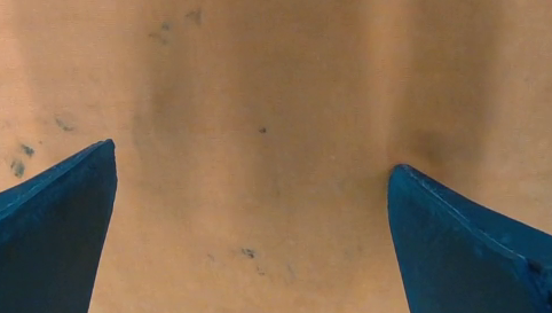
Could you estimate how far point (363,275) is from the camera? (in centimetres) Roughly is fine. Format: JSON -> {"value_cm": 17}
Along the viewing direction, how far away is point (230,150)? (in centimetres) Roughly is fine. Format: JSON -> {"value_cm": 16}
point (94,64) or point (5,167) nearer to camera
Format: JSON -> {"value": "point (94,64)"}
what is distance of point (252,220) to the camera
(in centimetres) Roughly is fine. Format: JSON -> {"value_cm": 17}
Distance of point (243,162) from the lens? (in centimetres) Roughly is fine. Format: JSON -> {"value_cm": 16}
